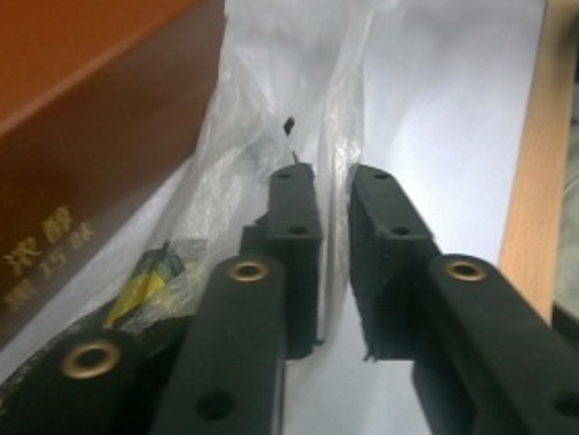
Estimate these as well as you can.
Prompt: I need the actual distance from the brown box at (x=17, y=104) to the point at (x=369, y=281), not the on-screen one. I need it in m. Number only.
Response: 0.068

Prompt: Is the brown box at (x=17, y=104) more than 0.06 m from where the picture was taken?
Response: Yes

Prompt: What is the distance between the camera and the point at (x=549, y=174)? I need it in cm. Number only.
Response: 17.5

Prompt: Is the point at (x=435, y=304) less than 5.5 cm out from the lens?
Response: No

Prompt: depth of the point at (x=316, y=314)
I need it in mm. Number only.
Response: 84

